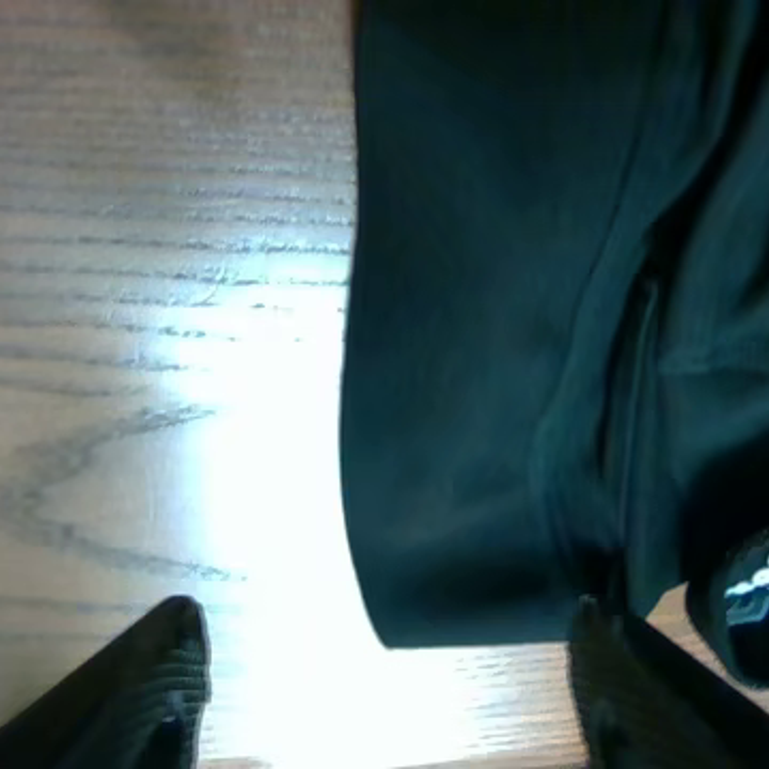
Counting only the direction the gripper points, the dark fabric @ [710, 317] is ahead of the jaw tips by 11.2 centimetres.
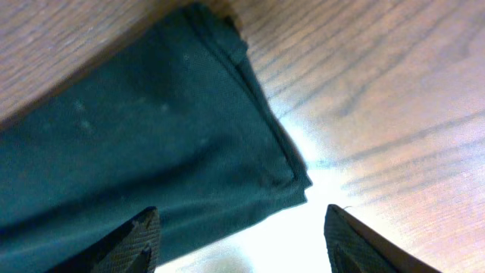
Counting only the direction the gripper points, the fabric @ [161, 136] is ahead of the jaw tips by 6.7 centimetres.
